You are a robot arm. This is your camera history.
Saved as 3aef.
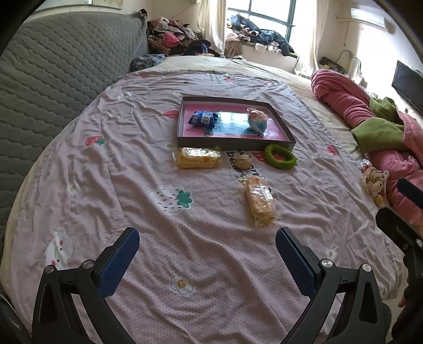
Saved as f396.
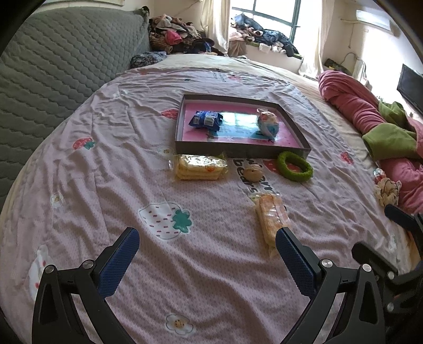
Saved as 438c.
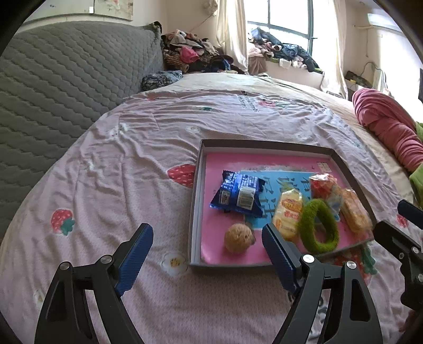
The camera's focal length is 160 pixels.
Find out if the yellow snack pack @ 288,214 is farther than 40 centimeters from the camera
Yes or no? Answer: no
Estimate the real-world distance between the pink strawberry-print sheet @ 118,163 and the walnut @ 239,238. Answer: ~27.5 centimeters
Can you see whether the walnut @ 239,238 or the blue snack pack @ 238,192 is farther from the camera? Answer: the blue snack pack
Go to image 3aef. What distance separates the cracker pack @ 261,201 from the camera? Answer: ~25.2 centimeters
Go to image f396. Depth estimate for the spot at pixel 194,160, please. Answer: ~27.3 centimeters
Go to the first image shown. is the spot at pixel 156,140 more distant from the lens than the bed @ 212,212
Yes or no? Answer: yes
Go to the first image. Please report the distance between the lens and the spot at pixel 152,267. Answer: ~19.7 centimeters
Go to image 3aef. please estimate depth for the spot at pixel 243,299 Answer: ~17.3 centimeters
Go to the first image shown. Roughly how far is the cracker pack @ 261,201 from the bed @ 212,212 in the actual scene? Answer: ~8.1 centimeters
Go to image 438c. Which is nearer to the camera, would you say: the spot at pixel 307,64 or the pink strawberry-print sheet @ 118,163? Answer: the pink strawberry-print sheet @ 118,163
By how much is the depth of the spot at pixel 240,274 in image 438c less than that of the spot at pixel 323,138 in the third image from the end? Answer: 30.8 centimeters
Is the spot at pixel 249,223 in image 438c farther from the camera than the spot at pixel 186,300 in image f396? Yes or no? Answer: yes
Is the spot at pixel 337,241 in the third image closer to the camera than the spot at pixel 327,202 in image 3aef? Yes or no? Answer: yes
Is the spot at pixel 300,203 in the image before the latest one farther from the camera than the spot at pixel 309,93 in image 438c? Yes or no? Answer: no
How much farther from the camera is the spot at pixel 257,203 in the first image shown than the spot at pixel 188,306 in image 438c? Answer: 11.2 centimeters
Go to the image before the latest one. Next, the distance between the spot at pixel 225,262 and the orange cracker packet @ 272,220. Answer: ~8.1 centimeters
